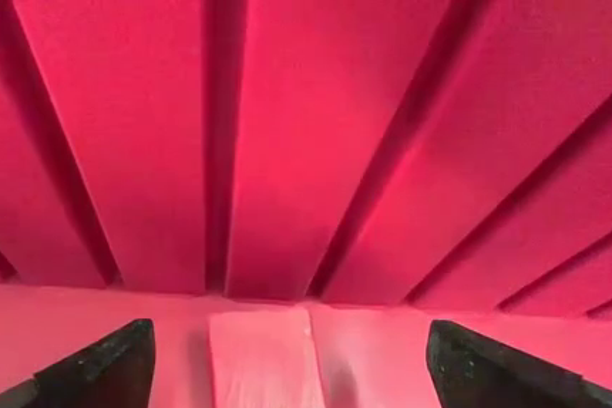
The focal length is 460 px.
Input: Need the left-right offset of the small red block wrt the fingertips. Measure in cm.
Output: left: 0.5 centimeters
